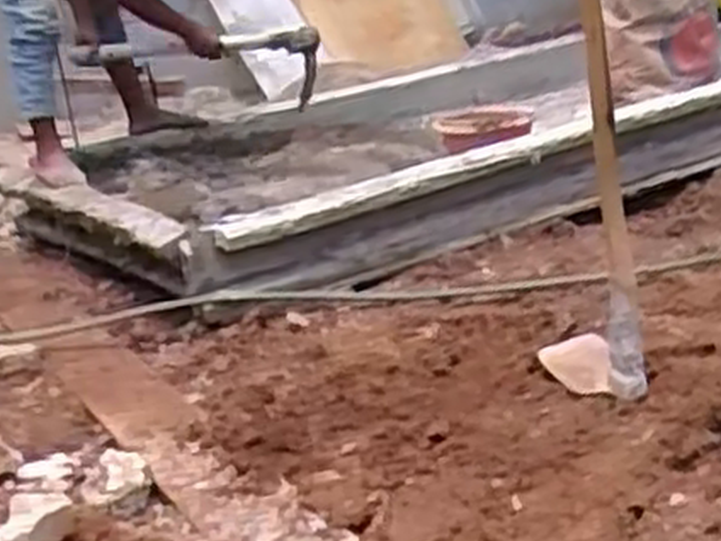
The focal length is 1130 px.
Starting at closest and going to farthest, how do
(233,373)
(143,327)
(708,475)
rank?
(708,475), (233,373), (143,327)

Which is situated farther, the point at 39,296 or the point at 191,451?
the point at 39,296

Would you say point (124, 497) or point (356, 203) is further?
point (356, 203)

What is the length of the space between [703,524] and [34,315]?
1621 mm

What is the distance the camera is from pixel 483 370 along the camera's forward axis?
2100 mm

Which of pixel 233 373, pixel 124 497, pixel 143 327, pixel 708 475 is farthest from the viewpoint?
pixel 143 327

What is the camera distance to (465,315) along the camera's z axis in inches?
90.78

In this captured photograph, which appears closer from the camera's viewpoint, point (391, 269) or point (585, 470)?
point (585, 470)

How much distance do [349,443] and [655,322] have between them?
2.166 ft

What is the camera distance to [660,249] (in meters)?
2.68

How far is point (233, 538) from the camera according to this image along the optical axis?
1628 mm

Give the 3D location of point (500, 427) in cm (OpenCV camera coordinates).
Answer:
(22.6, 25.2, 181.3)

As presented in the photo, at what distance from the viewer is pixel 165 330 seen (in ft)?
7.78

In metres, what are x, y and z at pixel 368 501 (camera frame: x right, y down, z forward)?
(0.014, 0.333, 1.659)

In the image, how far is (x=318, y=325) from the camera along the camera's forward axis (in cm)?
231.7

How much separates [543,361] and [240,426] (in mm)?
523

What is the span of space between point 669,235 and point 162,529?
158.5 centimetres

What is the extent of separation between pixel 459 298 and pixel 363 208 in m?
0.33

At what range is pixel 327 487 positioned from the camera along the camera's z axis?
170.6 centimetres

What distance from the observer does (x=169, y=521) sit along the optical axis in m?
1.73

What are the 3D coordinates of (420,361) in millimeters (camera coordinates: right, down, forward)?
(113, 167, 2086)

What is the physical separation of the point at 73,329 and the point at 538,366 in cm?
99.9

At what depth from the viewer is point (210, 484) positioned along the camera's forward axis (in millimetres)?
1791
